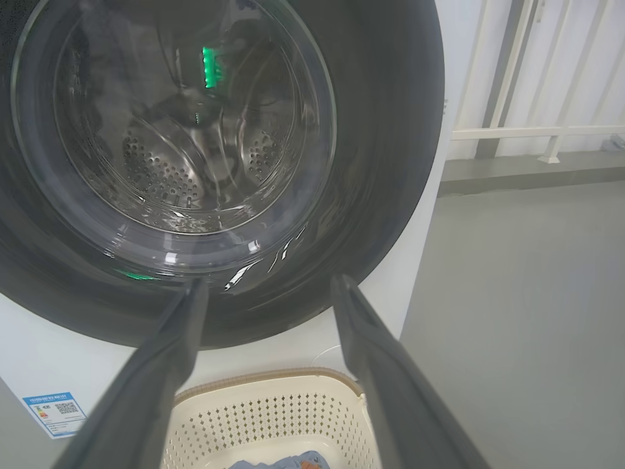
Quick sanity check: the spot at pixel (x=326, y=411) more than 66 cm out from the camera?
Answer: No
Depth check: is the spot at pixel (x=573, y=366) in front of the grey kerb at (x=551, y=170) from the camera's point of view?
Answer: Yes
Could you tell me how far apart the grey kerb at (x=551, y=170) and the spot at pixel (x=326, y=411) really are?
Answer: 141.0 cm
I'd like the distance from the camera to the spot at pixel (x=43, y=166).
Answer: 26.7 cm
